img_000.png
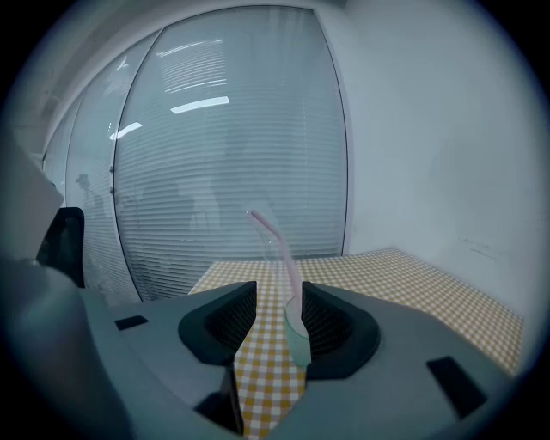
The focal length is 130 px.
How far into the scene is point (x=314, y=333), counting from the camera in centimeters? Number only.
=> 8.0
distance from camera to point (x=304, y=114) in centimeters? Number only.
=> 40.8
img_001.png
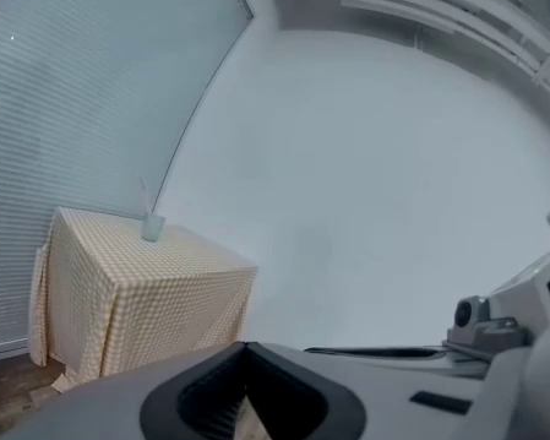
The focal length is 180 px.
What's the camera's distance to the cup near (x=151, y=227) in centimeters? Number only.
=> 55.8
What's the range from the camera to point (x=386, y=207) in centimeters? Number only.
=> 89.0
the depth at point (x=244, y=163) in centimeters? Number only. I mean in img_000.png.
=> 42.8
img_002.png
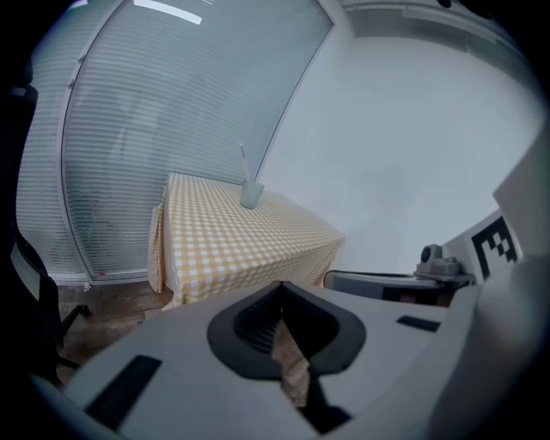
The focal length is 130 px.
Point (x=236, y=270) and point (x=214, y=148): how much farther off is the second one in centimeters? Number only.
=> 39.9
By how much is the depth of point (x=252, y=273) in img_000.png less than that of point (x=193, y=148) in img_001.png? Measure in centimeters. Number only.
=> 71.2
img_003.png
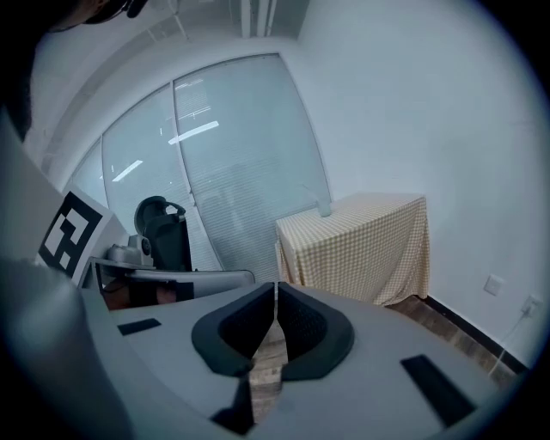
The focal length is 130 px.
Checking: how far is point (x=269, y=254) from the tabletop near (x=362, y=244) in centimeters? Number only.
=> 77.2
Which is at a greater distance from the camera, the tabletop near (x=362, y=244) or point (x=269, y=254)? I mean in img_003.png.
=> point (x=269, y=254)
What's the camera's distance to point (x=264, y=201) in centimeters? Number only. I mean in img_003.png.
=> 100.6
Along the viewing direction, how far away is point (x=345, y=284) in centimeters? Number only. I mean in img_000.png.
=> 30.4
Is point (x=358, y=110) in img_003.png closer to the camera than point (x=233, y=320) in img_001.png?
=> Yes.
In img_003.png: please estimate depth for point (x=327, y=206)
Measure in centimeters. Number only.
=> 67.4
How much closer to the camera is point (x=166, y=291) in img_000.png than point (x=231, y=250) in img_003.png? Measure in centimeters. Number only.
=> 54.5
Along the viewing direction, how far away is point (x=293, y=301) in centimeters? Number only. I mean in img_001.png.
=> 94.6
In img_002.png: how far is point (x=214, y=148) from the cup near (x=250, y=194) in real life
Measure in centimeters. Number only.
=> 40.1
